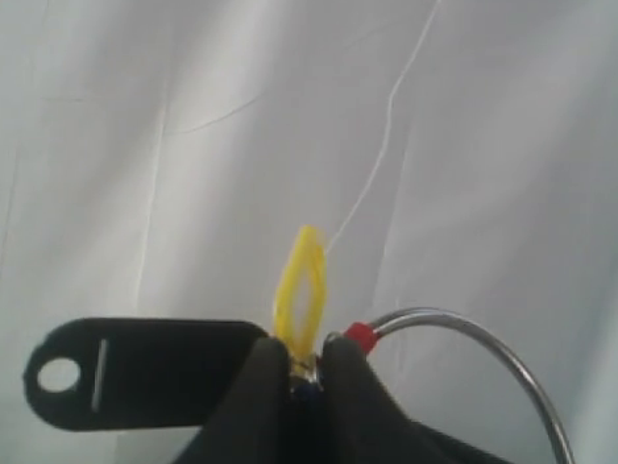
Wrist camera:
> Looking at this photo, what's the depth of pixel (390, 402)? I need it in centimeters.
about 9.5 centimeters
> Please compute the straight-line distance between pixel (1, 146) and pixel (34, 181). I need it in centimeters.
about 4.9 centimeters
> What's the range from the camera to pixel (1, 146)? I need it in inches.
about 27.0 inches
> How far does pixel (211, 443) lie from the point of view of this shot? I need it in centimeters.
about 8.4 centimeters
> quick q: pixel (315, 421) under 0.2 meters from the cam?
yes
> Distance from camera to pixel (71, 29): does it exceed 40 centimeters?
yes
